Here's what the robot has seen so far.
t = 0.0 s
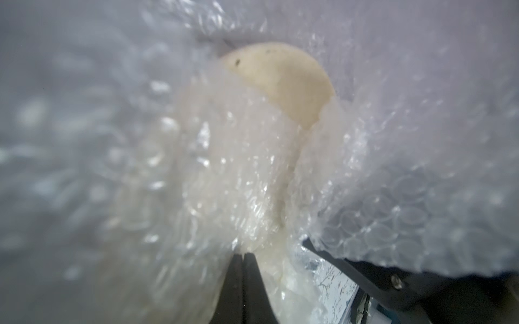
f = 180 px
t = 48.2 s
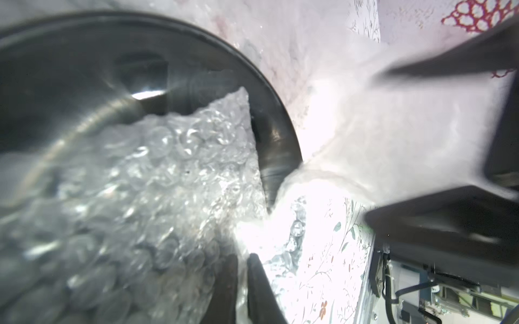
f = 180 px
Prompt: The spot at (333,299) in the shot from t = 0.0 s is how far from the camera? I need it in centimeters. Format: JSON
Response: {"answer_cm": 23.1}

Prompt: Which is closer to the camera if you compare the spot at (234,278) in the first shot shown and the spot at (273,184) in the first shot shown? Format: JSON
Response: {"answer": "spot at (234,278) in the first shot shown"}

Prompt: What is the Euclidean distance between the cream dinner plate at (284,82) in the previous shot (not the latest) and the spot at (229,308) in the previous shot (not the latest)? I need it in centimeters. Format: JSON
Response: {"answer_cm": 8.6}

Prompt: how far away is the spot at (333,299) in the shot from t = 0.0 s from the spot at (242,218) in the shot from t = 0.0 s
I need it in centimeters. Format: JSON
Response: {"answer_cm": 22.6}

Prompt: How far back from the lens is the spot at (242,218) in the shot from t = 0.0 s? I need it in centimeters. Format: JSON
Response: {"answer_cm": 9.0}

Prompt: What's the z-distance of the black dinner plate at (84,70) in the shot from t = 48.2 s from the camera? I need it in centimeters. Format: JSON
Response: {"answer_cm": 5.7}

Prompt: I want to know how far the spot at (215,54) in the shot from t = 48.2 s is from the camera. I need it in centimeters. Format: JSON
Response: {"answer_cm": 9.0}

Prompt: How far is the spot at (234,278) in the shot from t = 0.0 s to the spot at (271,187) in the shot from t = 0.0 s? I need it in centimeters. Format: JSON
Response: {"answer_cm": 4.4}

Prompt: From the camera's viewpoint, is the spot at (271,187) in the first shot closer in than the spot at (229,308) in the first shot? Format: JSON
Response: {"answer": false}

